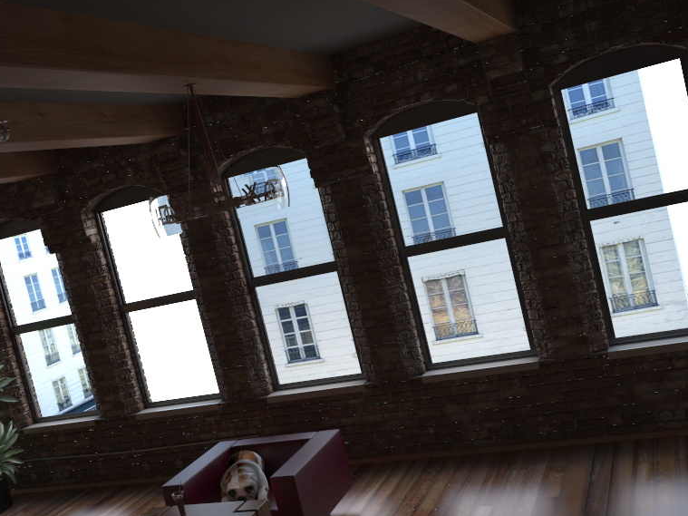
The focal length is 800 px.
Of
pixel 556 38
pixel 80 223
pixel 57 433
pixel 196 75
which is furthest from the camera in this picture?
pixel 57 433

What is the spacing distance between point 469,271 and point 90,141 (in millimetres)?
3123

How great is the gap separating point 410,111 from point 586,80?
1.35 meters

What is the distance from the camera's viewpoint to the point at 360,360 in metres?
6.98

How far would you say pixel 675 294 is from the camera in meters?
6.01

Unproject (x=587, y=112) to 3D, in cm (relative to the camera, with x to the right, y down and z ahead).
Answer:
(181, -108, 603)

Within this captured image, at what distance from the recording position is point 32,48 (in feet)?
10.6

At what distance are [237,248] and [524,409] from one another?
2817 mm

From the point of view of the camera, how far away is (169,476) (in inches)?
304

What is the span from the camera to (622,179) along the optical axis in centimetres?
603

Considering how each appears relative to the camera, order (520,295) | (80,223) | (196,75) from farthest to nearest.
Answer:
(80,223), (520,295), (196,75)

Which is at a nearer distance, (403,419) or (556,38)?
(556,38)

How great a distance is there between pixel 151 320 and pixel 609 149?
4411 millimetres

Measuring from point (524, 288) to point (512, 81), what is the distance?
62.7 inches

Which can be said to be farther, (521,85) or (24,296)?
(24,296)

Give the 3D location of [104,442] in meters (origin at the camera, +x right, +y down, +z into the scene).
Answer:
(-2.39, 1.84, 7.94)

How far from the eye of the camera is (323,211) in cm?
691

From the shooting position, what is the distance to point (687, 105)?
19.0ft

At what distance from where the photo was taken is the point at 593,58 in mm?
5922

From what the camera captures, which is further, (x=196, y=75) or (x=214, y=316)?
(x=214, y=316)

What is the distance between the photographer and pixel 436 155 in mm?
6484

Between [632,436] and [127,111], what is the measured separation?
4.59 metres

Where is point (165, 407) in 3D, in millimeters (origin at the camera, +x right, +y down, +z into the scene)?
(-1729, 1447, 7725)
